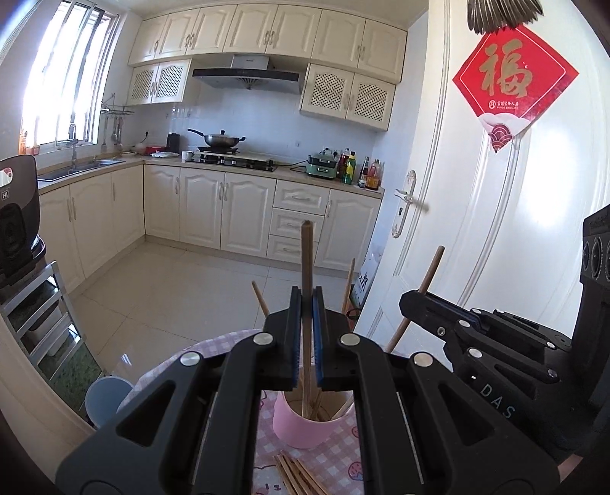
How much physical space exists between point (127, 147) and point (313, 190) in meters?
2.056

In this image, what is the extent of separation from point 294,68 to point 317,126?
60.2cm

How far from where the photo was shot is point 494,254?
40.2cm

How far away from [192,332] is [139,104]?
85.67 inches

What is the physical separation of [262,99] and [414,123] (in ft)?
4.548

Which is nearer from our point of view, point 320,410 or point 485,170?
point 320,410

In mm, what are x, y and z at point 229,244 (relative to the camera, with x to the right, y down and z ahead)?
(-650, 82, 1901)

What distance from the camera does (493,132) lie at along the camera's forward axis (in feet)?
1.271

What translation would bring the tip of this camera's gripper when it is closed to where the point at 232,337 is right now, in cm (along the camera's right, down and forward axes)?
(-13.2, 14.7, 24.4)

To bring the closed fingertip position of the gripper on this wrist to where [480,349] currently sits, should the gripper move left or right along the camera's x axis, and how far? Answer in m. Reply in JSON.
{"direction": "right", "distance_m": 0.079}

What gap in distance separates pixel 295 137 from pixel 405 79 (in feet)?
3.729

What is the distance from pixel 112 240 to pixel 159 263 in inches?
17.59

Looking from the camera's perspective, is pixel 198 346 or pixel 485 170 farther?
pixel 485 170

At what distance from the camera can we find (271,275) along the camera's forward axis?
1.835m

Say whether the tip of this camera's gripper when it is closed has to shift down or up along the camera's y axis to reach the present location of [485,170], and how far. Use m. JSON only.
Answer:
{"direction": "up", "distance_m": 0.188}

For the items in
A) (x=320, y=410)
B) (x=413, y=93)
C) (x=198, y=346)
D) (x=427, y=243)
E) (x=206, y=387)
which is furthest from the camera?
(x=413, y=93)

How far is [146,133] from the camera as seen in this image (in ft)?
6.516

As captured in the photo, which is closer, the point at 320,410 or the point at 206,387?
the point at 206,387

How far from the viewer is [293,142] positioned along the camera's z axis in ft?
6.891

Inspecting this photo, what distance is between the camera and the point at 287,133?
6.790 feet

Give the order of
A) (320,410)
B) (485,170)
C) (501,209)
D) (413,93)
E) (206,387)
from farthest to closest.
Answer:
1. (413,93)
2. (485,170)
3. (501,209)
4. (320,410)
5. (206,387)

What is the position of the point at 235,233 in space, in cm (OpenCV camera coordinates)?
(-58.7, -0.7, 186.3)

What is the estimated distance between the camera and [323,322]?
0.089m

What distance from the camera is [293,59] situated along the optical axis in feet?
5.054

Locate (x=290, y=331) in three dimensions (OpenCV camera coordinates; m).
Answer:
(-0.006, 0.036, 0.083)

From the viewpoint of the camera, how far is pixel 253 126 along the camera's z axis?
202.9cm

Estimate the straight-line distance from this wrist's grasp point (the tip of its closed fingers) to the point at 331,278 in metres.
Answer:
1.852
